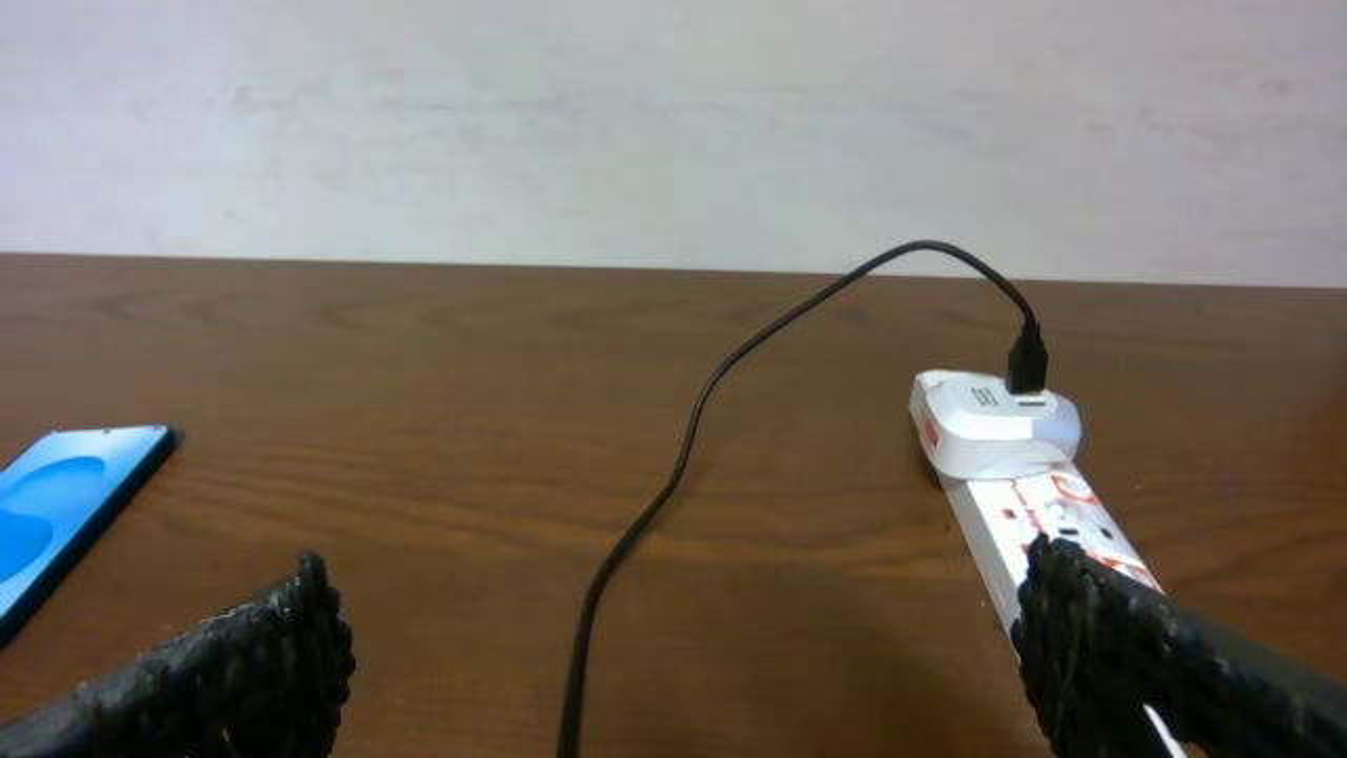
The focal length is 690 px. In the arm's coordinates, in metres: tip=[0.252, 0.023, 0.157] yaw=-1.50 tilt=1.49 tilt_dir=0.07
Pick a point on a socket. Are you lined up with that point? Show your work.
Socket: pixel (1063, 516)
Where the gripper would land if lowered vertically: below the image
Gap right in the image ≈ 0.174 m
Gap up in the image ≈ 0.169 m
Image right, in the arm's axes = (cos(yaw), sin(yaw)) = (cos(-1.50), sin(-1.50)) = (0.071, -0.997)
Image up, in the arm's axes = (-sin(yaw), cos(yaw)) = (0.997, 0.071)
Move = gap right × image right + gap up × image up = 0.174 × (0.071, -0.997) + 0.169 × (0.997, 0.071) = (0.181, -0.161) m
New position = tip + move = (0.252, 0.023) + (0.181, -0.161) = (0.433, -0.138) m
Distance to move = √(0.181² + (-0.161)²) = 0.242 m
Lined up (within 0.02 m)? 0.242 ≥ 0.02, so no
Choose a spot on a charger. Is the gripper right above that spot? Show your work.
Charger: pixel (674, 474)
Where the gripper would land if lowered vertically: below the image
Gap right in the image ≈ 0.000 m
Gap up in the image ≈ 0.231 m
Image right, in the arm's axes = (cos(yaw), sin(yaw)) = (cos(-1.50), sin(-1.50)) = (0.071, -0.997)
Image up, in the arm's axes = (-sin(yaw), cos(yaw)) = (0.997, 0.071)
Move = gap right × image right + gap up × image up = 0.000 × (0.071, -0.997) + 0.231 × (0.997, 0.071) = (0.230, 0.016) m
New position = tip + move = (0.252, 0.023) + (0.230, 0.016) = (0.482, 0.039) m
Distance to move = √(0.230² + 0.016²) = 0.231 m
Lined up (within 0.02 m)? 0.231 ≥ 0.02, so no
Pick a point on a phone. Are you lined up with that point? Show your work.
Phone: pixel (62, 495)
Where the gripper would land if lowered vertically: below the image
Gap right in the image ≈ -0.312 m
Gap up in the image ≈ 0.204 m
Image right, in the arm's axes = (cos(yaw), sin(yaw)) = (cos(-1.50), sin(-1.50)) = (0.071, -0.997)
Image up, in the arm's axes = (-sin(yaw), cos(yaw)) = (0.997, 0.071)
Move = gap right × image right + gap up × image up = -0.312 × (0.071, -0.997) + 0.204 × (0.997, 0.071) = (0.181, 0.326) m
New position = tip + move = (0.252, 0.023) + (0.181, 0.326) = (0.433, 0.349) m
Distance to move = √(0.181² + 0.326²) = 0.373 m
Lined up (within 0.02 m)? 0.373 ≥ 0.02, so no
